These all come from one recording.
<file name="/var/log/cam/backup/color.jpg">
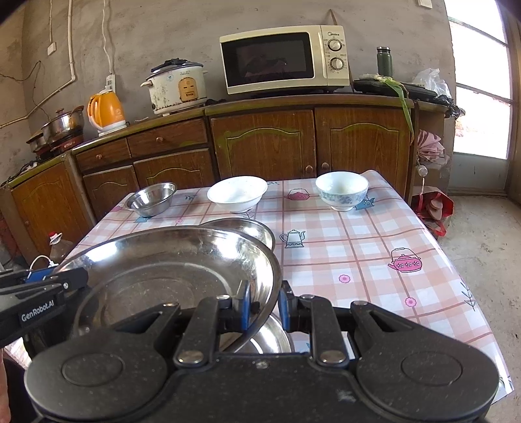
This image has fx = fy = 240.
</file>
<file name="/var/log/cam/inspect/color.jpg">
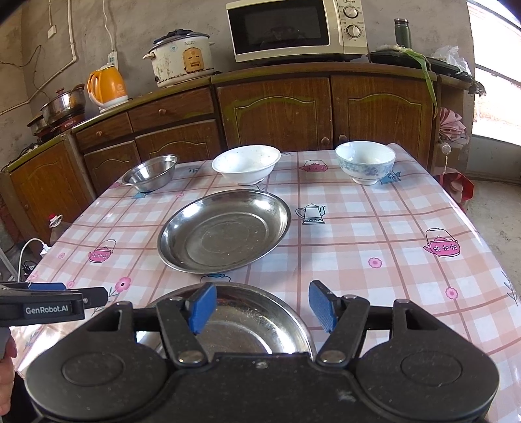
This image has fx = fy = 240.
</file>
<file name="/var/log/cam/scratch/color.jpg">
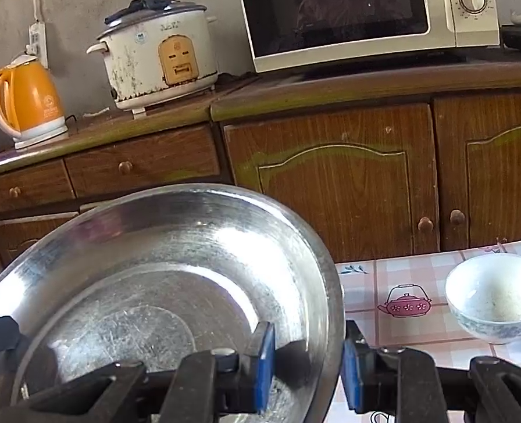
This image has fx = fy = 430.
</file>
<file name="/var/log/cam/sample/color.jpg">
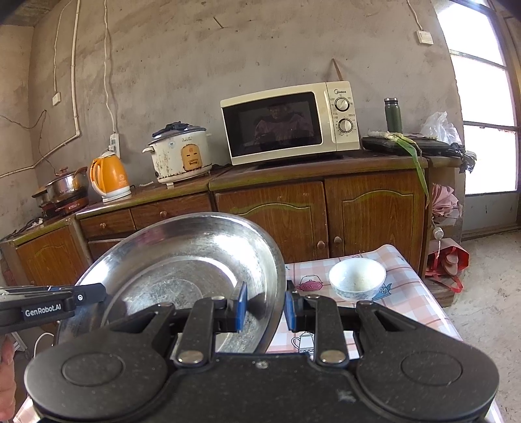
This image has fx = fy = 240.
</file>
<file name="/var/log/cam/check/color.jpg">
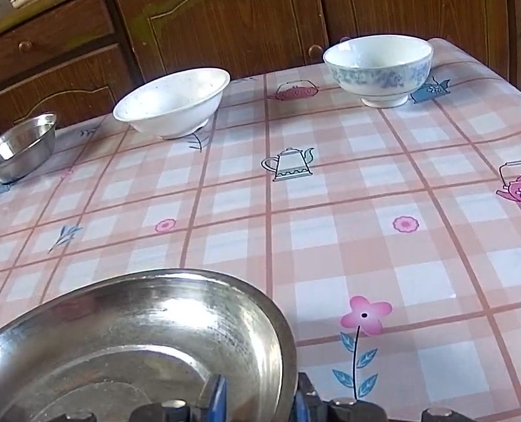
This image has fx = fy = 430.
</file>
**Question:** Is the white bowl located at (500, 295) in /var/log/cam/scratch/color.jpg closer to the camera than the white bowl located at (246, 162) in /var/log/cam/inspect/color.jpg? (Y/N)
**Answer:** Y

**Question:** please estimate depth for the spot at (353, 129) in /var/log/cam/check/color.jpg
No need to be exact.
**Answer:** roughly 45 cm

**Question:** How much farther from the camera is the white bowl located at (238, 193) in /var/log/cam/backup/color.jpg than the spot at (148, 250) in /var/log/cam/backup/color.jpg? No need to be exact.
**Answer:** roughly 45 cm

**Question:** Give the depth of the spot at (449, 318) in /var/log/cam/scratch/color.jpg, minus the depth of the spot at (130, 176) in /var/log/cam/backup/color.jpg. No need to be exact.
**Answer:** -48 cm

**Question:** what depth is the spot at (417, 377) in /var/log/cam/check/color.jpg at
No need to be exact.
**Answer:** roughly 21 cm

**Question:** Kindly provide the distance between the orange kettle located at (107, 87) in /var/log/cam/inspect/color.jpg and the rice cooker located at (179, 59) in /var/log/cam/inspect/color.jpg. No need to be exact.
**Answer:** roughly 40 cm

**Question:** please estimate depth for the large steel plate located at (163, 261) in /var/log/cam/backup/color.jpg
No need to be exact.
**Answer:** roughly 20 cm

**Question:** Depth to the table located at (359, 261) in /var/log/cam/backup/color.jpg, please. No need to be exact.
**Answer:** roughly 40 cm

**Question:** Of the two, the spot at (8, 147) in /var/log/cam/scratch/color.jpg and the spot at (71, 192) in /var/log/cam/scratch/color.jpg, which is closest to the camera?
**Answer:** the spot at (71, 192) in /var/log/cam/scratch/color.jpg

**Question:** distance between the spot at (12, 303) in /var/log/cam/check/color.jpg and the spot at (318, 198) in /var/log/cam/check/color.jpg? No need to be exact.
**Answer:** roughly 29 cm

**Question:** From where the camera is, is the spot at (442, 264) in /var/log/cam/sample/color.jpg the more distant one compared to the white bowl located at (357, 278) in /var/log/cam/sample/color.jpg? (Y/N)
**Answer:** Y

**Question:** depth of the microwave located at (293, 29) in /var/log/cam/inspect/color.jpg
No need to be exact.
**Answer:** roughly 60 cm

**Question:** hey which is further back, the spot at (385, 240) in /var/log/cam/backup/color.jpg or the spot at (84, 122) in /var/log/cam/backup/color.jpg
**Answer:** the spot at (84, 122) in /var/log/cam/backup/color.jpg

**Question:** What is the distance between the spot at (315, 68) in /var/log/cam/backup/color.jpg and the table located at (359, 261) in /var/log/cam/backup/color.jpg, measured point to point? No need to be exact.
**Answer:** roughly 71 cm

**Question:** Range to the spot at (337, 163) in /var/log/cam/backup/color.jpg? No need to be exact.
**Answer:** roughly 84 cm

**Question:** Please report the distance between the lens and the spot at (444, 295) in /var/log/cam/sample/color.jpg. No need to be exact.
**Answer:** roughly 85 cm

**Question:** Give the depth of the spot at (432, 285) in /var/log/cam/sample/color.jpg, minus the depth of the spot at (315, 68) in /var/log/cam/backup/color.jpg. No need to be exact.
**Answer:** 17 cm

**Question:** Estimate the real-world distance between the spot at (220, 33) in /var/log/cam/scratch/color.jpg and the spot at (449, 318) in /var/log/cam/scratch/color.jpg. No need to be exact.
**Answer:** roughly 101 cm

